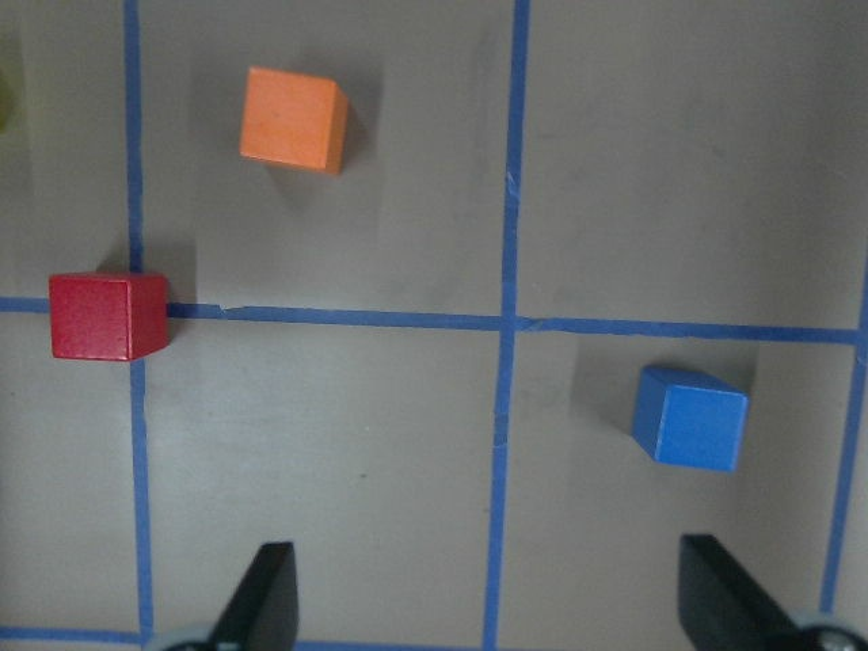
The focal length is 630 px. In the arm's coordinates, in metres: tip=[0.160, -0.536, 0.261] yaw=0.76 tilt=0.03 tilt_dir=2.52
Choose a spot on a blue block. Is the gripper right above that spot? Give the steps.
Blue block: pixel (688, 421)
Spot straight below the gripper: (458, 380)
Gap right in the picture ≈ 0.136 m
Gap up in the picture ≈ -0.019 m
Picture right, in the arm's axes = (cos(yaw), sin(yaw)) = (cos(0.76), sin(0.76)) = (0.725, 0.689)
Picture up, in the arm's axes = (-sin(yaw), cos(yaw)) = (-0.689, 0.725)
Move = gap right × picture right + gap up × picture up = 0.136 × (0.725, 0.689) + (-0.019) × (-0.689, 0.725) = (0.112, 0.080) m
Goal = tip + move = (0.160, -0.536) + (0.112, 0.080) = (0.272, -0.456) m
Distance to move = √(0.112² + 0.080²) = 0.138 m
Lined up (within 0.02 m)? 0.138 ≥ 0.02, so no
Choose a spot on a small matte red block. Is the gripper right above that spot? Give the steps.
Small matte red block: pixel (106, 315)
Spot straight below the gripper: (458, 380)
Gap right in the picture ≈ -0.207 m
Gap up in the picture ≈ 0.051 m
Picture right, in the arm's axes = (cos(yaw), sin(yaw)) = (cos(0.76), sin(0.76)) = (0.725, 0.689)
Picture up, in the arm's axes = (-sin(yaw), cos(yaw)) = (-0.689, 0.725)
Move = gap right × picture right + gap up × picture up = -0.207 × (0.725, 0.689) + 0.051 × (-0.689, 0.725) = (-0.185, -0.106) m
Goal = tip + move = (0.160, -0.536) + (-0.185, -0.106) = (-0.025, -0.642) m
Distance to move = √((-0.185)² + (-0.106)²) = 0.213 m
Lined up (within 0.02 m)? 0.213 ≥ 0.02, so no
